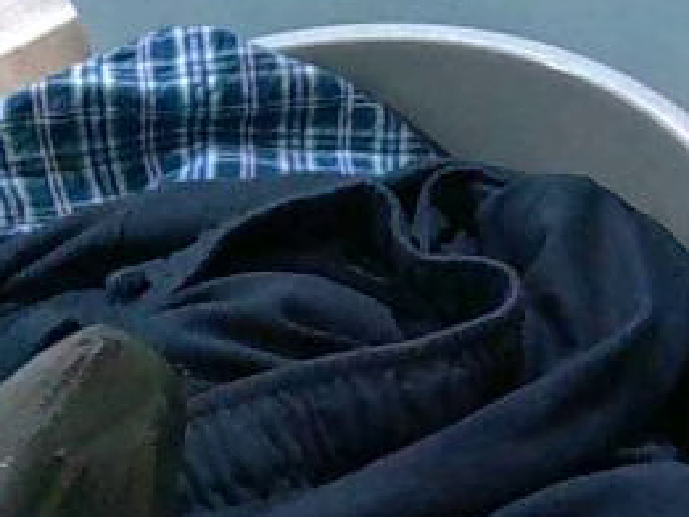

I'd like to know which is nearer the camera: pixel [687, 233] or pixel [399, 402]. pixel [399, 402]
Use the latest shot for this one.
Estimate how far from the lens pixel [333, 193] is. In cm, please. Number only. 37.6
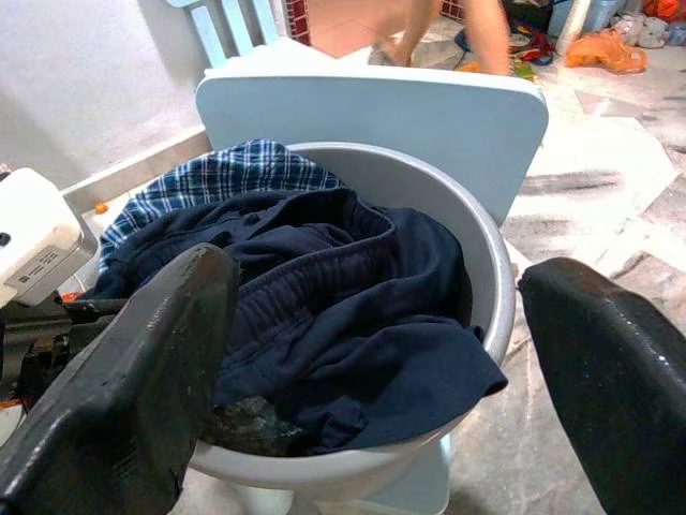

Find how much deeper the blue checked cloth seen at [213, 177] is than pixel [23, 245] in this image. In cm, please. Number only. 29.0
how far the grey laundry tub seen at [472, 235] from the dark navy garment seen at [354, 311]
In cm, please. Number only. 14.0
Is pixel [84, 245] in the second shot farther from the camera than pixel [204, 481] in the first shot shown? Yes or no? no
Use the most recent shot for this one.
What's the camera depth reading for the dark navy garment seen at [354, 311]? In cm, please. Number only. 32.1
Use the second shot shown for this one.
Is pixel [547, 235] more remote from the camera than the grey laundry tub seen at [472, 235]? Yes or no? yes
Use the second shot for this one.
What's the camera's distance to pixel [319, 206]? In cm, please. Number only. 39.4
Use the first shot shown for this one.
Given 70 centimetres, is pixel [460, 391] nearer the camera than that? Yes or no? yes
